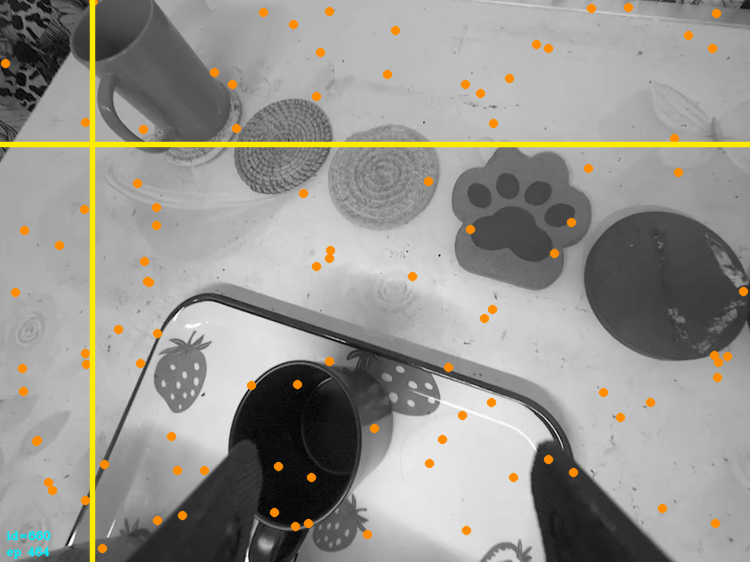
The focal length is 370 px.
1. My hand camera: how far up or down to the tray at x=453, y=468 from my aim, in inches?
6.7in down
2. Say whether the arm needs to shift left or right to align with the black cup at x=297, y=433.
left
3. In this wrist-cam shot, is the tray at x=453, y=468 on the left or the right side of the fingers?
right
